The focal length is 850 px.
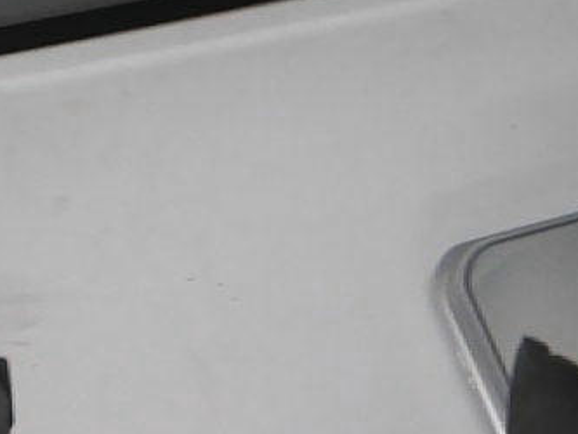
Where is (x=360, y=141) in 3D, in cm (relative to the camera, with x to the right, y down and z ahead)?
(3.4, -3.6, 40.7)

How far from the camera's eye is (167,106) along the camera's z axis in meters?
0.407

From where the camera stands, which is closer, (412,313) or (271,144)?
(412,313)

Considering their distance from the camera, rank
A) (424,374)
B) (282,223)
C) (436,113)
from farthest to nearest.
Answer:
(436,113)
(282,223)
(424,374)

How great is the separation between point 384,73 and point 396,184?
0.062 meters

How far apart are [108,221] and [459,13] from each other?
0.209m

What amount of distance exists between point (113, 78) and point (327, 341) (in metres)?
0.164

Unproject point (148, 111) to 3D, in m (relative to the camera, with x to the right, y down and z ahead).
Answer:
(-0.067, -0.050, 0.405)

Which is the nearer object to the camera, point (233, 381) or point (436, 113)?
point (233, 381)

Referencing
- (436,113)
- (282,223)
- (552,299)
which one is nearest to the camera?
(552,299)

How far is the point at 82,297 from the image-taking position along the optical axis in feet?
1.196

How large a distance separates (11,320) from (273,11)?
0.200 meters

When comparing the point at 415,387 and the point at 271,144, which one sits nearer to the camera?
the point at 415,387

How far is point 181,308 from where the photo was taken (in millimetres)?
366

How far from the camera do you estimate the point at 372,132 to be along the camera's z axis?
40.9 centimetres

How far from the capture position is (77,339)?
357 mm

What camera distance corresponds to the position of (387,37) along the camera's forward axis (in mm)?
433

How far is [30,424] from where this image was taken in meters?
0.341

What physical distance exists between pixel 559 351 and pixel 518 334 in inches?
0.64

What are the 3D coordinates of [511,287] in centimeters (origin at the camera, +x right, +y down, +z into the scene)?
(8.8, 2.8, 34.1)

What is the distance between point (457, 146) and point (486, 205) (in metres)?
0.033

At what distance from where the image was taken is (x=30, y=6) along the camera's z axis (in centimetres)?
38.9

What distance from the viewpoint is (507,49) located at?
0.435 m
